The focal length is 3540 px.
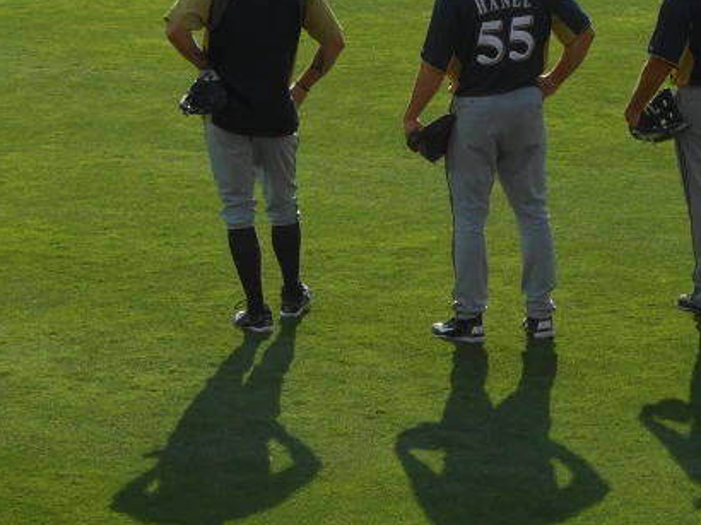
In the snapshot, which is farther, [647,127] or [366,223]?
[366,223]

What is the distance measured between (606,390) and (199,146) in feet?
22.6

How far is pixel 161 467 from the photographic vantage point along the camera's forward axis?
13336mm

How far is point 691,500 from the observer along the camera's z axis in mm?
12752

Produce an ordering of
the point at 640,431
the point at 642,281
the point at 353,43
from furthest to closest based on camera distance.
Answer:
1. the point at 353,43
2. the point at 642,281
3. the point at 640,431

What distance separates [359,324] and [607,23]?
1023 centimetres

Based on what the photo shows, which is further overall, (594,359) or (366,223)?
(366,223)

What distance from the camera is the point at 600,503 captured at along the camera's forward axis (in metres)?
12.7

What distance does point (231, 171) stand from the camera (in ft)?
51.9

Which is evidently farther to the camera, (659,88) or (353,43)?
(353,43)

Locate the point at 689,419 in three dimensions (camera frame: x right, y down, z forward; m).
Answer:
(1.36, 0.63, 14.14)

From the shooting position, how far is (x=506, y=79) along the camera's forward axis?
15197 mm

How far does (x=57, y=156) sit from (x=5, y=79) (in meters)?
3.07

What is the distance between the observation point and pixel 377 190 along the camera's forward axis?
1961 cm

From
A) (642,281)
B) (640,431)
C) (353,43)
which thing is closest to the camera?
(640,431)

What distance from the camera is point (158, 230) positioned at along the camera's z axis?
1843cm

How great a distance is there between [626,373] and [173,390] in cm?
193

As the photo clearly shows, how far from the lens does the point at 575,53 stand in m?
15.4

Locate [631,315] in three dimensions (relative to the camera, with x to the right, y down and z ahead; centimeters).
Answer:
(129, 24, 1625)

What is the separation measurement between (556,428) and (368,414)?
0.80m

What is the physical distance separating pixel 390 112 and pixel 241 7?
6986mm

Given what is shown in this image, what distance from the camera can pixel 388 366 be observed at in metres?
15.2

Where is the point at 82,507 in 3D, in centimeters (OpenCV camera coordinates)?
(-96, 87, 1270)
